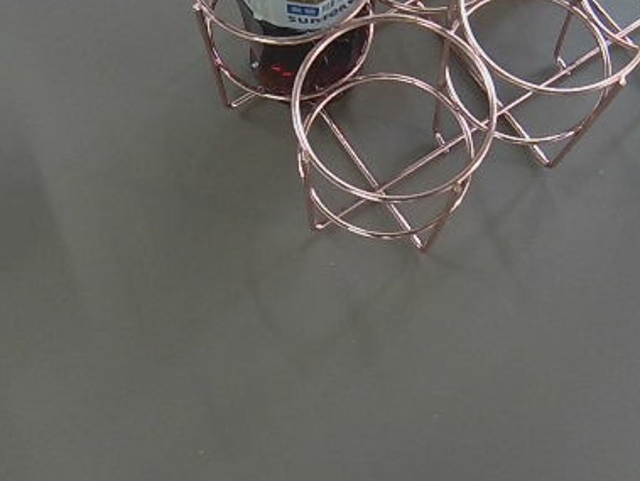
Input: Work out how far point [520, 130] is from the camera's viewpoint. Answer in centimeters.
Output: Close to 44.7 cm.
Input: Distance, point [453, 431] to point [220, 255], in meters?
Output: It comes to 0.156 m.
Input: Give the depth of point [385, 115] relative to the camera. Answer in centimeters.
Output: About 45.3 cm from the camera.
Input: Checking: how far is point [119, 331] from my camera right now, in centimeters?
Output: Roughly 42.3 cm from the viewpoint.
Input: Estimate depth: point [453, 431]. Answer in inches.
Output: About 16.0 in.
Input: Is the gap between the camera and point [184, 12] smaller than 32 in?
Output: yes
